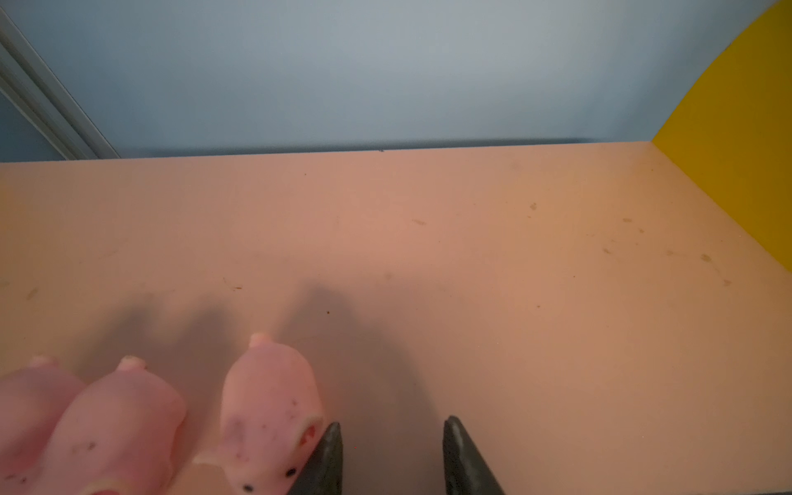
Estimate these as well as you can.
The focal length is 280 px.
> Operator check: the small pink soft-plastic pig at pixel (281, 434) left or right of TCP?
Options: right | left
left
